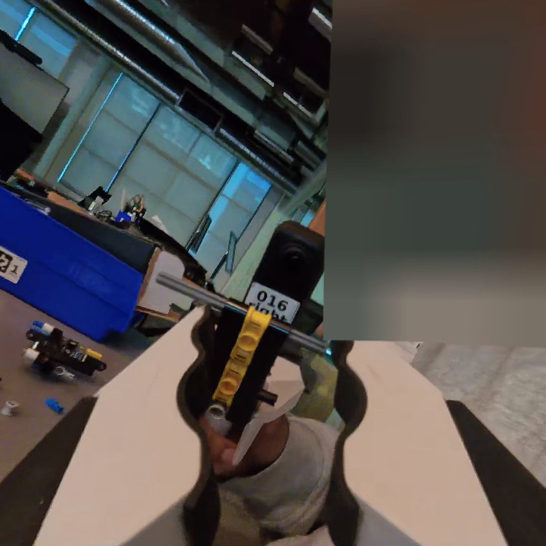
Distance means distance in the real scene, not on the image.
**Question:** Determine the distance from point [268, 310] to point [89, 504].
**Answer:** Estimated: 25.2 cm.

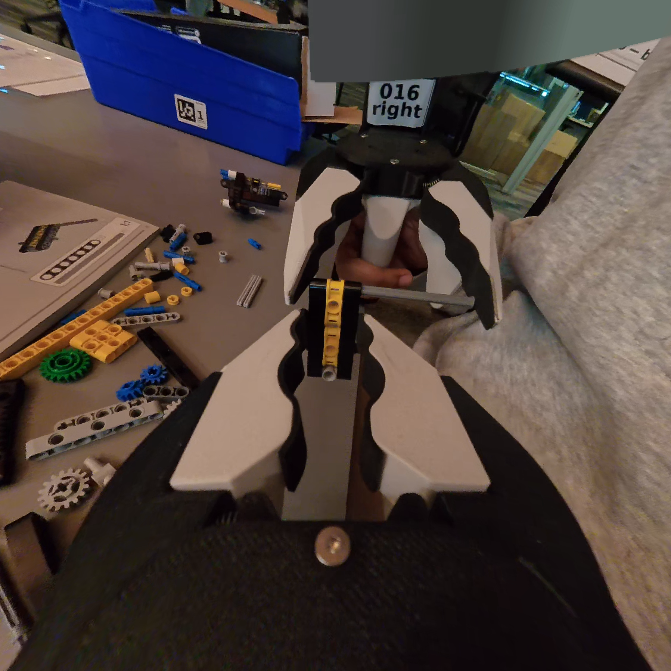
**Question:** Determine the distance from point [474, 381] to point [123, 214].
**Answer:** Estimated: 31.9 cm.

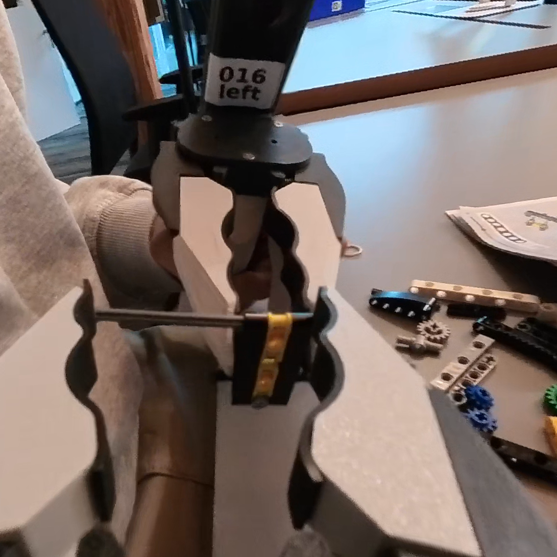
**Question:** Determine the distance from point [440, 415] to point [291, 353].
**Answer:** Estimated: 6.9 cm.

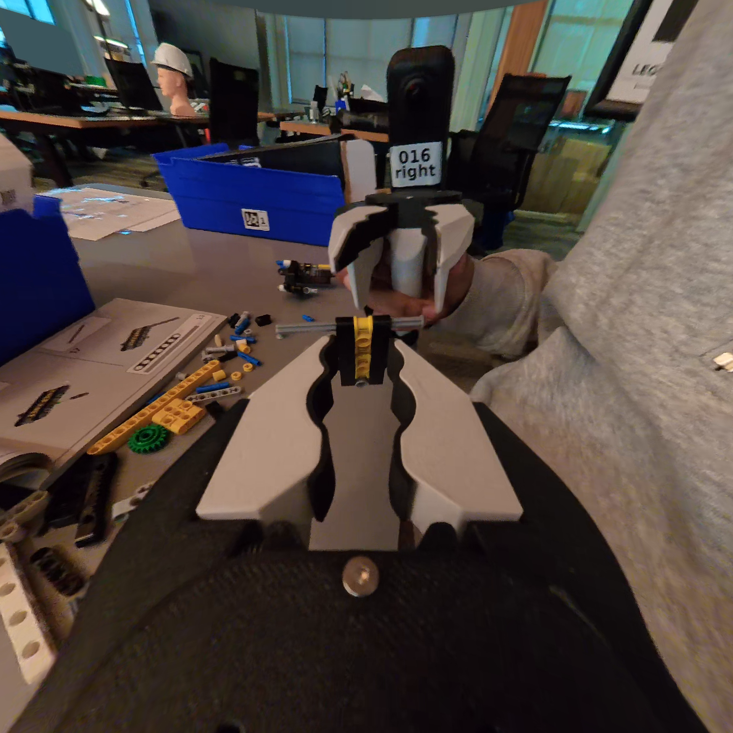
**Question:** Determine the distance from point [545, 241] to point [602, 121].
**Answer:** Estimated: 189.7 cm.

